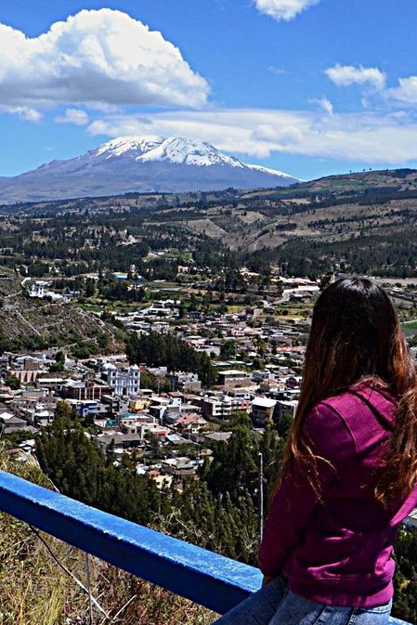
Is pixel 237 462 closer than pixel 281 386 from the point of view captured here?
Yes

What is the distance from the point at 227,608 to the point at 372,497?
60cm

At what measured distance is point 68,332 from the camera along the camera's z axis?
6350 cm

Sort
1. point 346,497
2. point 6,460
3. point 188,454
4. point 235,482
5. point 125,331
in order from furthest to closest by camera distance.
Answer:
point 125,331, point 188,454, point 235,482, point 6,460, point 346,497

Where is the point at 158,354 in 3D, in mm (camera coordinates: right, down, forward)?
(-2971, 2489, 58497)

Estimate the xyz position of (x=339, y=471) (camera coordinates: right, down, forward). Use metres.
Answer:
(0.23, 0.28, 1.72)

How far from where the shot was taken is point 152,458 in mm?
27263

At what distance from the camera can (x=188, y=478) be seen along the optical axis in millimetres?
21141

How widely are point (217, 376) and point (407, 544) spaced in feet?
123

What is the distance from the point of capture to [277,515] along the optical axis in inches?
70.8

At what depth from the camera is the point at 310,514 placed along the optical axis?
1758 millimetres

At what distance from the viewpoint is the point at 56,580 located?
3.89m

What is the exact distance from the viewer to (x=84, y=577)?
394 cm

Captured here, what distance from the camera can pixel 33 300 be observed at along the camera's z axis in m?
67.6

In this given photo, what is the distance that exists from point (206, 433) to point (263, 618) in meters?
33.7

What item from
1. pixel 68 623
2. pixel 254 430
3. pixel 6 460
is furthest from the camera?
pixel 254 430

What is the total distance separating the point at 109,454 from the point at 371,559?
18.1 metres

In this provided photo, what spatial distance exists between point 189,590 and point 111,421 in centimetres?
3542

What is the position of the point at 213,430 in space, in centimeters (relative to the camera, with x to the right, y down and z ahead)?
(17, 436, 3642)

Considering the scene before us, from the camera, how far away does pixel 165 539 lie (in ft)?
8.17

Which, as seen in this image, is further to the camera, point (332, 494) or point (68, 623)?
point (68, 623)

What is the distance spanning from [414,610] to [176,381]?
42886mm
